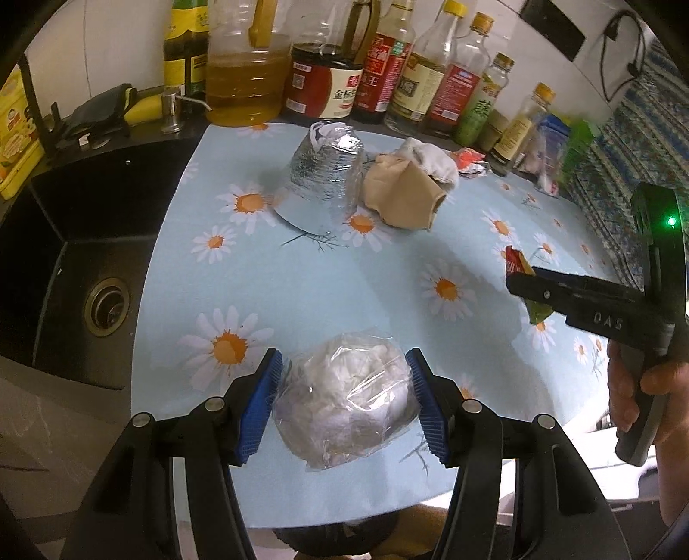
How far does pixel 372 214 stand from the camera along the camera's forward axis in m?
0.25

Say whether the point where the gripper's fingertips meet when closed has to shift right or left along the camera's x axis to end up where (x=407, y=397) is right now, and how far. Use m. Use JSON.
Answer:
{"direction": "right", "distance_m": 0.022}

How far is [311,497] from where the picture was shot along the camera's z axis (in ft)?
0.41

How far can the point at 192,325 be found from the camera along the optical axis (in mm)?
160

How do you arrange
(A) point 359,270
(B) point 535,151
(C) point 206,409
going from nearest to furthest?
1. (C) point 206,409
2. (A) point 359,270
3. (B) point 535,151

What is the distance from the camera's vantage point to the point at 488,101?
0.32 metres

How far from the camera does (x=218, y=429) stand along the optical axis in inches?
2.56

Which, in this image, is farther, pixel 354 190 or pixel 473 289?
pixel 473 289

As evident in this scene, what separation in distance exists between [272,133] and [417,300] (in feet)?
0.88

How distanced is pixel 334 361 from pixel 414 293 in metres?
0.15

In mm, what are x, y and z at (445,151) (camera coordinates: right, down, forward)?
(163, -223, 371)

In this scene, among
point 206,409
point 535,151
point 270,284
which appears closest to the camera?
point 206,409

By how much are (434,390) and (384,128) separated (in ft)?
1.30

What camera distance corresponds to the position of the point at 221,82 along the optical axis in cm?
22.8

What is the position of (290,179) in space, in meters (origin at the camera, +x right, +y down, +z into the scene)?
(-0.043, -0.085, 0.193)

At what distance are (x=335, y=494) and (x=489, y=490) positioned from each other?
0.13m

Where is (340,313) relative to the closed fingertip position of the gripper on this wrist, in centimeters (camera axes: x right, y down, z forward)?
(-0.4, -1.6, 6.2)

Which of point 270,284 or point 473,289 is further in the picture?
point 473,289

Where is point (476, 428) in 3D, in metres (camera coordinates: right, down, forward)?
(0.038, 0.041, 0.062)

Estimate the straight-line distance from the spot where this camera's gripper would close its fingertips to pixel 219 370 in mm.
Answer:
86

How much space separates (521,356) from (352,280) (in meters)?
0.18

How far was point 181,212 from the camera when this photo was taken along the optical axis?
0.20 meters

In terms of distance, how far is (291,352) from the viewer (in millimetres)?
170

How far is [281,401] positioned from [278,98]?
0.37 metres

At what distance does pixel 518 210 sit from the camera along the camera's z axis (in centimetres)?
34.5

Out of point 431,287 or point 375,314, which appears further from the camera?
point 431,287

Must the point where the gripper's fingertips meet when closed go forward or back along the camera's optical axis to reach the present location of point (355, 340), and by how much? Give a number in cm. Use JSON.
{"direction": "back", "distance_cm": 3.6}
